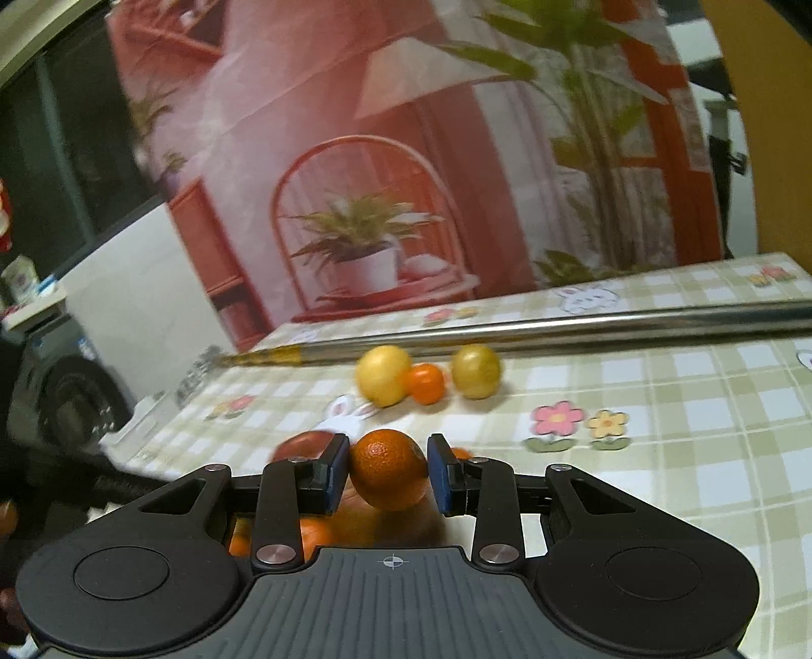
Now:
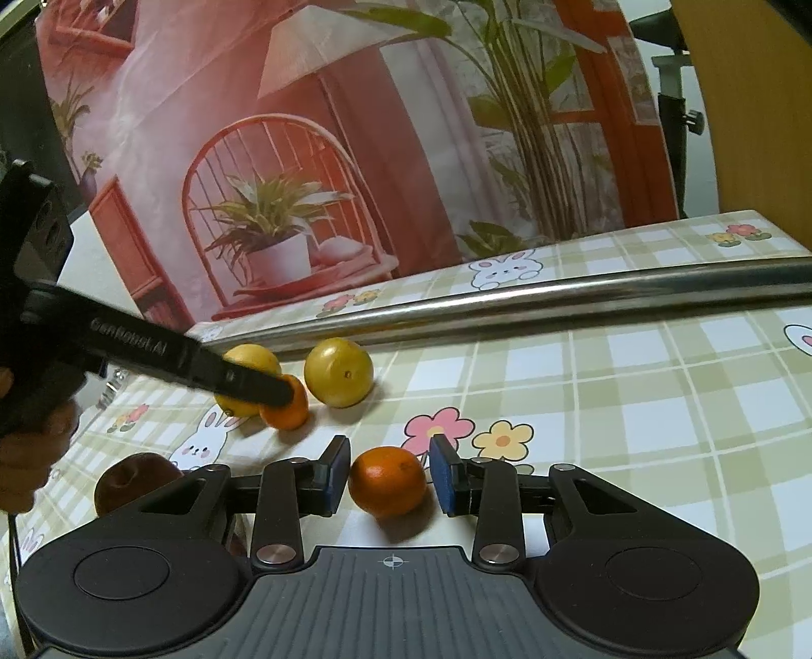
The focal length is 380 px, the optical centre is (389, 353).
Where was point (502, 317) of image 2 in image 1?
[597, 336]
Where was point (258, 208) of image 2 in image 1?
[349, 222]
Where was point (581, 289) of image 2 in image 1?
[651, 319]
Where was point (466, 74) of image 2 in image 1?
[550, 117]
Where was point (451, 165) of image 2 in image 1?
[532, 198]
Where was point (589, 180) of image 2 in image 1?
[649, 219]
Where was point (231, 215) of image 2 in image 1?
[321, 226]
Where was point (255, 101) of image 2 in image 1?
[353, 121]
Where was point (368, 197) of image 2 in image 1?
[457, 221]
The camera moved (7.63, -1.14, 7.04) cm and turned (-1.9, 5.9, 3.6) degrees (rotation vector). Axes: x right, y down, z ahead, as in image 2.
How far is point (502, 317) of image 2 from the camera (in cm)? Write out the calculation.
Match in image 1: (597, 336)
Lens distortion: too large to triangulate
Depth ~ 25.3 cm
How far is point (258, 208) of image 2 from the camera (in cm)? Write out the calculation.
Match in image 1: (349, 222)
Lens distortion: too large to triangulate
Depth ~ 65.7 cm
